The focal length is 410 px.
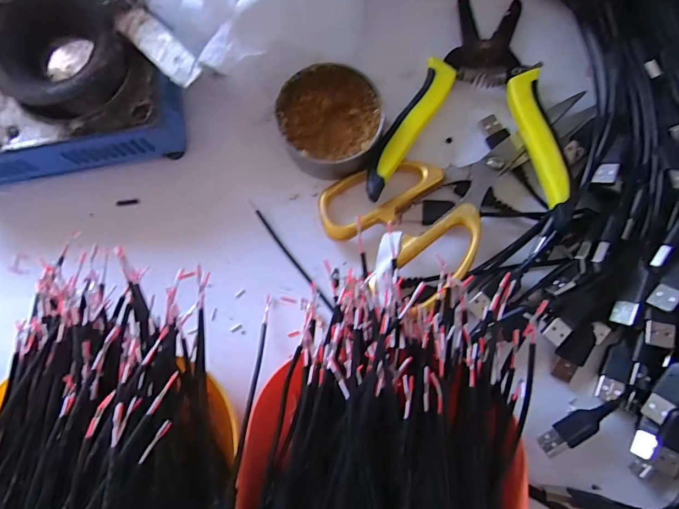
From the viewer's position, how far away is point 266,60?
0.769ft

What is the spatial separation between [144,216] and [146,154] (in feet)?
0.13

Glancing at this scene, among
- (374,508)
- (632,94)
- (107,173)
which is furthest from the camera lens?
(107,173)

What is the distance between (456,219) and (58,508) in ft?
0.76

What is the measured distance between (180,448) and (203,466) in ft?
0.05

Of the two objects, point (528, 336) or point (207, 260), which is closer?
point (528, 336)

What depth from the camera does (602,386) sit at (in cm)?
22.3

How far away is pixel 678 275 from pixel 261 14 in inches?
10.41

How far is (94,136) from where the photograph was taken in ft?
0.75

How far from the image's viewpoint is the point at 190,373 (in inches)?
8.25

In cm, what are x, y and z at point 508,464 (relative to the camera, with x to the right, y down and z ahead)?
(8.1, 10.1, 19.2)

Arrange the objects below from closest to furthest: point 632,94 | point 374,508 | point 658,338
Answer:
point 374,508, point 658,338, point 632,94

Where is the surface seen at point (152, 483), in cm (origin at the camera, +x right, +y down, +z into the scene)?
(-8.6, 10.5, 19.1)

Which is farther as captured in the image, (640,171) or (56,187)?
(56,187)

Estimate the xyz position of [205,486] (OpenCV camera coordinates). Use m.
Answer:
(-0.065, 0.113, 0.202)

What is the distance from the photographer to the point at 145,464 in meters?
0.19

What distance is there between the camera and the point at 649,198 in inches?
8.56

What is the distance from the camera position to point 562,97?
9.90 inches

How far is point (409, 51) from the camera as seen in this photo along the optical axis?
274 millimetres

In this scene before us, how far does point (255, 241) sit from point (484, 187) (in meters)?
0.14

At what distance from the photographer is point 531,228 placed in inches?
9.31

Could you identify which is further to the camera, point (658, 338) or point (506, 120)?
point (506, 120)

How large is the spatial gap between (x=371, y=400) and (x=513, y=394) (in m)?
0.07
